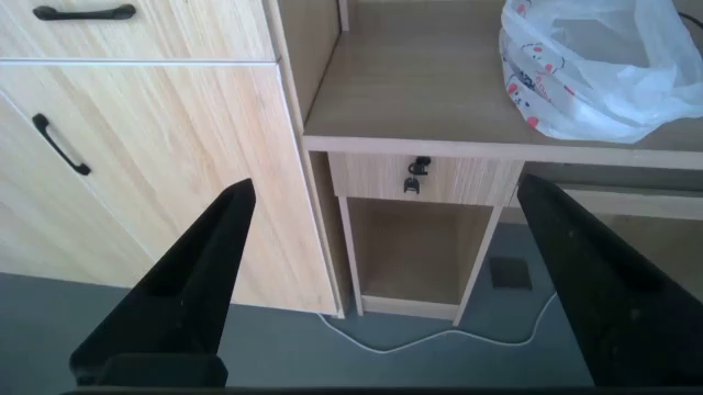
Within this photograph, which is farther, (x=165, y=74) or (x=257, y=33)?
(x=165, y=74)

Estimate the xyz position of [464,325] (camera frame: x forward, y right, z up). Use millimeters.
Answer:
(1001, 304, -334)

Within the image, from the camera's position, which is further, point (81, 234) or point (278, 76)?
point (81, 234)

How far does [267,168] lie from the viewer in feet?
1.873

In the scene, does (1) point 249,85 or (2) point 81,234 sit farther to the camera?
(2) point 81,234

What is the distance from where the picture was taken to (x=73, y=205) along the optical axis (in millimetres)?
729

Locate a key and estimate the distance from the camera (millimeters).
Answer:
(412,183), 548 millimeters

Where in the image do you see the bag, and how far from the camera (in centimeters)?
(599, 66), 40.2 centimeters

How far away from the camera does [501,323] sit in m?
0.997

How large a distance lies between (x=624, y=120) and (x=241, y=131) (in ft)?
1.561

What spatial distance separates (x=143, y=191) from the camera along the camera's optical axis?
0.659 meters

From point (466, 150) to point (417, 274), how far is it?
547 millimetres

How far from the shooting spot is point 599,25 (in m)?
0.577

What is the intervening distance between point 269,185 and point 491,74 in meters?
0.400

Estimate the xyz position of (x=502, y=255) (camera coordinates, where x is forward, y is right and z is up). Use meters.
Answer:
(1.118, 0.457, -0.157)

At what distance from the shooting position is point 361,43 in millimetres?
663

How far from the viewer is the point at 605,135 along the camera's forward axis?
431 millimetres

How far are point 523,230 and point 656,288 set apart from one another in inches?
46.76

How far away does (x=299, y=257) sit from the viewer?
75.9 cm
